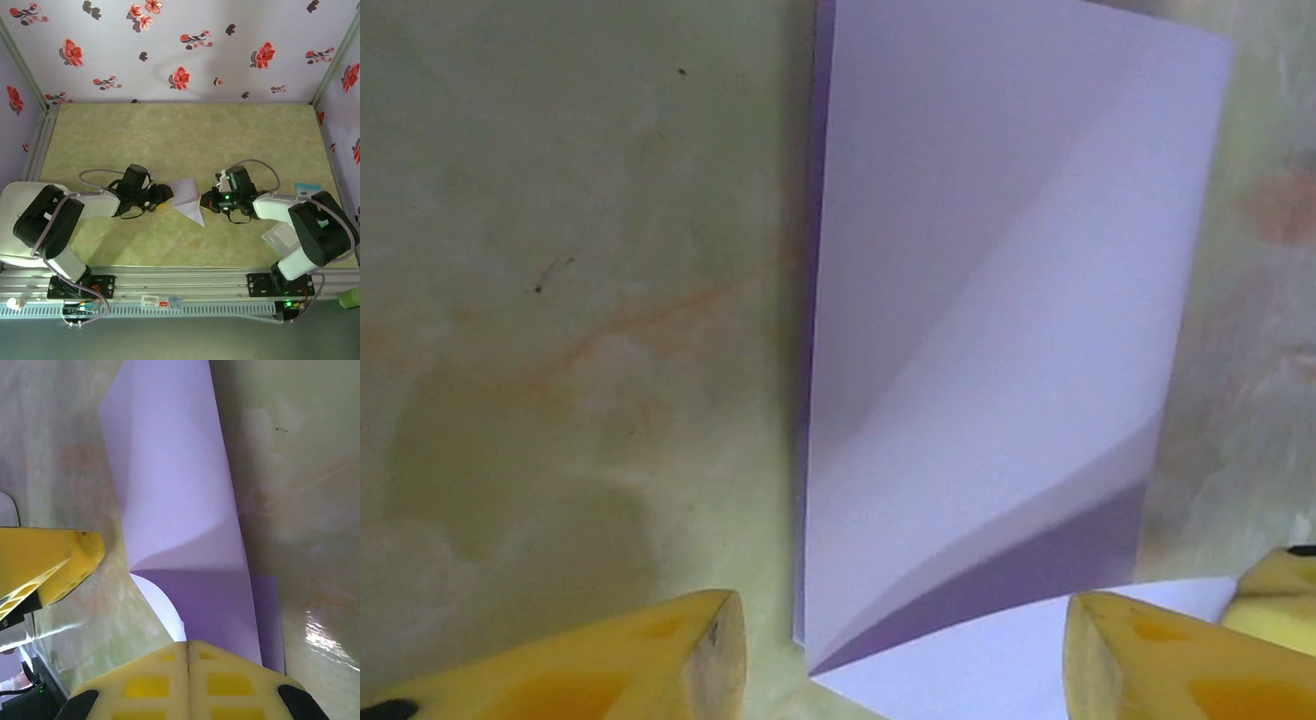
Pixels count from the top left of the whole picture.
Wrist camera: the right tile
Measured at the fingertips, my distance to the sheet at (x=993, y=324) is 0.051 metres.
